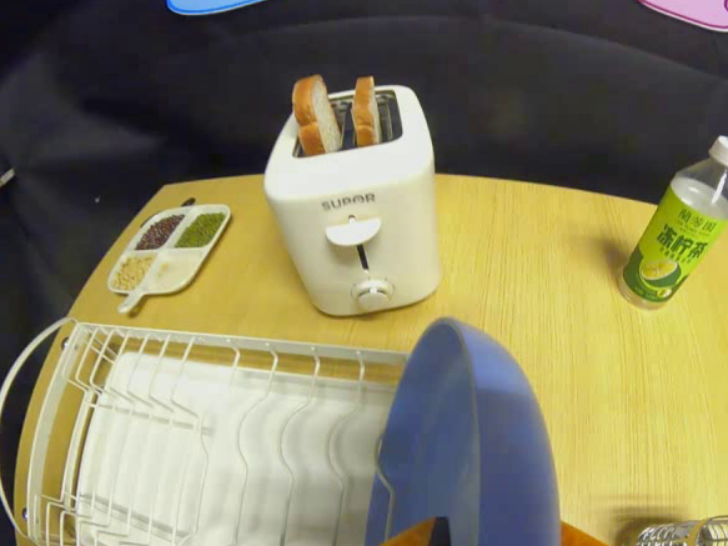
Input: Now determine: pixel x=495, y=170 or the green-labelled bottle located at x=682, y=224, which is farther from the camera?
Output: Comparing pixel x=495, y=170 with the green-labelled bottle located at x=682, y=224, the object at greater depth is pixel x=495, y=170.
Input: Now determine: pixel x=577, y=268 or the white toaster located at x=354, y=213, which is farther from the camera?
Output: Comparing pixel x=577, y=268 with the white toaster located at x=354, y=213, the object at greater depth is pixel x=577, y=268.
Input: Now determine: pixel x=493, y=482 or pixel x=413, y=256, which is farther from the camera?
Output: Comparing pixel x=493, y=482 with pixel x=413, y=256, the object at greater depth is pixel x=413, y=256.
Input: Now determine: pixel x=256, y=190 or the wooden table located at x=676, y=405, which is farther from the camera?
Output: Comparing pixel x=256, y=190 with the wooden table located at x=676, y=405, the object at greater depth is pixel x=256, y=190.
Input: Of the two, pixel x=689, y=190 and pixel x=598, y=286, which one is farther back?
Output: Of pixel x=689, y=190 and pixel x=598, y=286, the camera is farther from pixel x=598, y=286.
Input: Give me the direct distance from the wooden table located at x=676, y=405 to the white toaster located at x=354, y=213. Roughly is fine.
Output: The real-world distance between the wooden table located at x=676, y=405 and the white toaster located at x=354, y=213 is approximately 31 cm.
